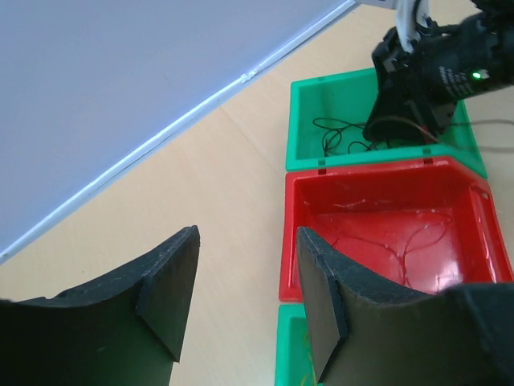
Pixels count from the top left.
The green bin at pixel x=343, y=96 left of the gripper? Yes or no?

No.

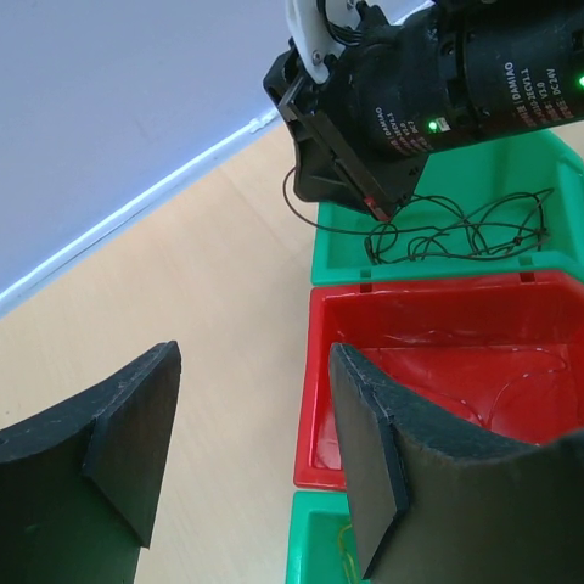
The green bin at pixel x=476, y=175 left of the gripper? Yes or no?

No.

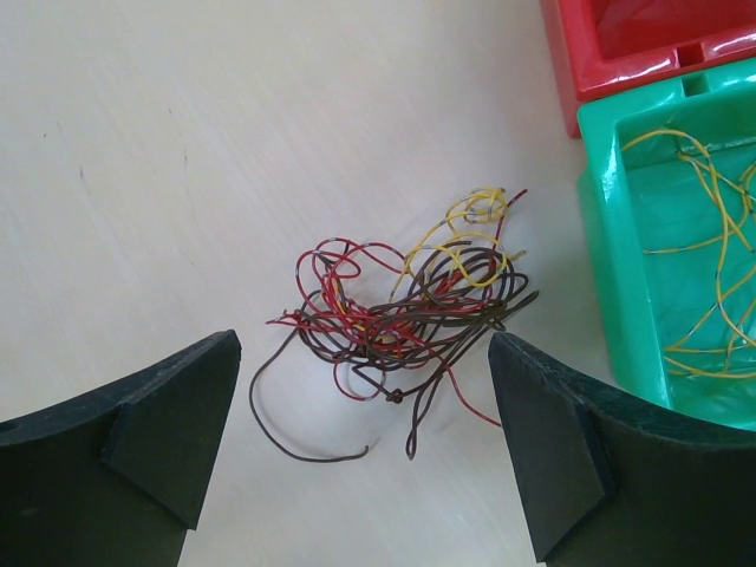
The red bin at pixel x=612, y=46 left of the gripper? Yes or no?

No.

